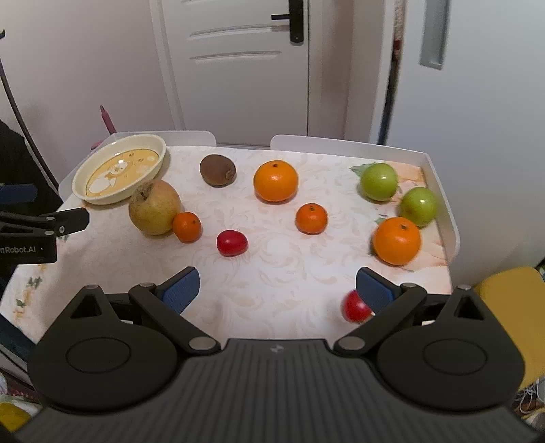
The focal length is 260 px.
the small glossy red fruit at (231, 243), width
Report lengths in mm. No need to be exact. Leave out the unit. 36
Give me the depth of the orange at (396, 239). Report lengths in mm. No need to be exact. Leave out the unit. 251
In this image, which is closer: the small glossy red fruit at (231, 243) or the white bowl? small glossy red fruit
